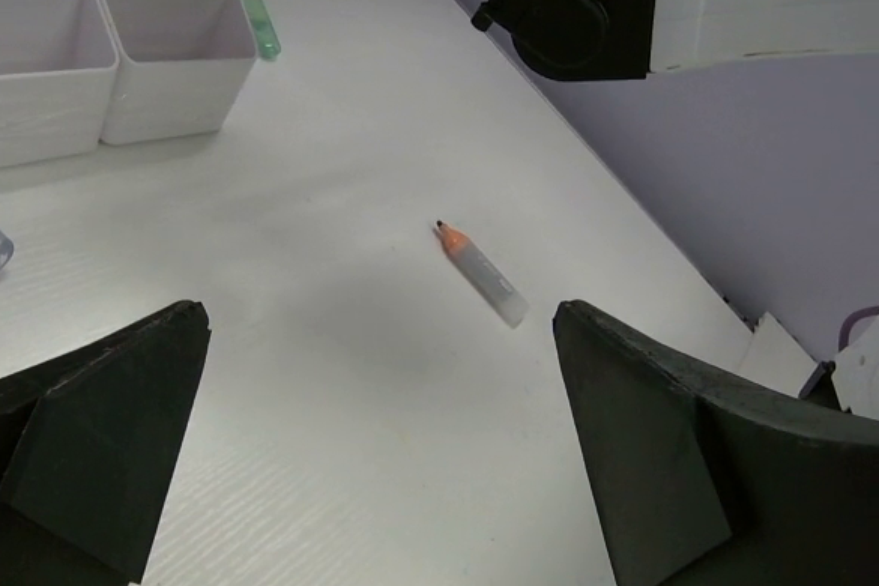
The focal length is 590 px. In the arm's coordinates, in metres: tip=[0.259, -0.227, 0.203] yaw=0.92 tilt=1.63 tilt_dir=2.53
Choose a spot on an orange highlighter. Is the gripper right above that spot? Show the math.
Orange highlighter: pixel (463, 253)
Where the gripper would land: (194, 527)
Error right in the picture ~ 0.158 m
Error up in the picture ~ 0.231 m
Picture right, in the arm's axes = (cos(yaw), sin(yaw)) = (cos(0.92), sin(0.92)) = (0.606, 0.796)
Picture up, in the arm's axes = (-sin(yaw), cos(yaw)) = (-0.796, 0.606)
Move = error right * picture right + error up * picture up = 0.158 * (0.606, 0.796) + 0.231 * (-0.796, 0.606) = (-0.088, 0.266) m
Goal = tip + move = (0.259, -0.227) + (-0.088, 0.266) = (0.171, 0.039) m
Distance to move = sqrt((-0.088)**2 + 0.266**2) = 0.280 m
Lined up (within 0.02 m)? 0.280 >= 0.02, so no
